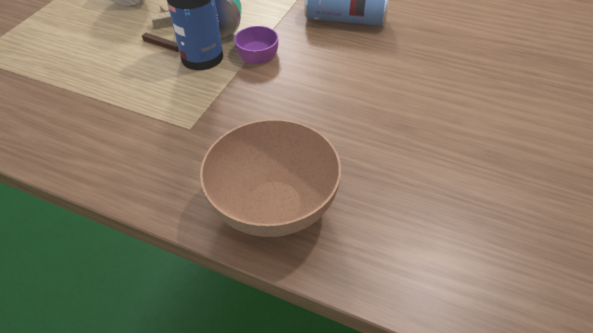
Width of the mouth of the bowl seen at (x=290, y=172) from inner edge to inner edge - 14.5 cm
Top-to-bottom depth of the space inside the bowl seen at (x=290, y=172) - 6.3 cm
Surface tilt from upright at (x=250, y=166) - 48°
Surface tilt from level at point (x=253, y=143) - 64°
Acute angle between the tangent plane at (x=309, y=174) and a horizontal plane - 42°
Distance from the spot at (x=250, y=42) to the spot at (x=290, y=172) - 29.0 cm
